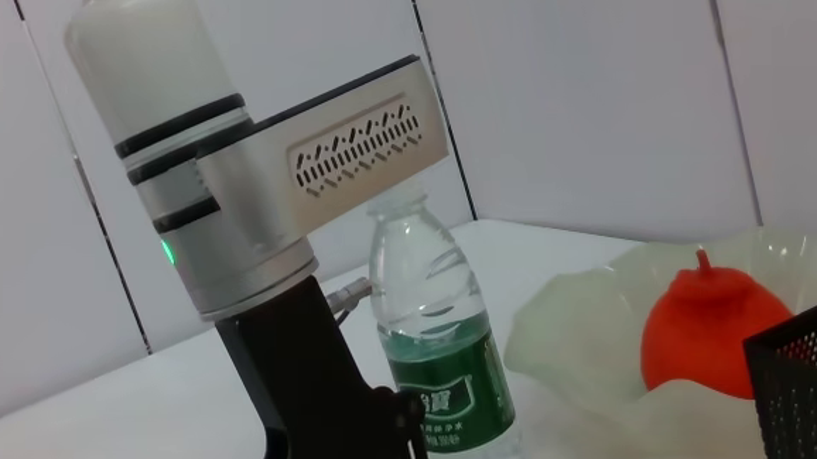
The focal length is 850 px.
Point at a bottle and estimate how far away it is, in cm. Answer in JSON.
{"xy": [441, 358], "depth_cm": 43.9}
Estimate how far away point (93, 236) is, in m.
0.858
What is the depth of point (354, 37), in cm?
94.5
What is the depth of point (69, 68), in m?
0.840
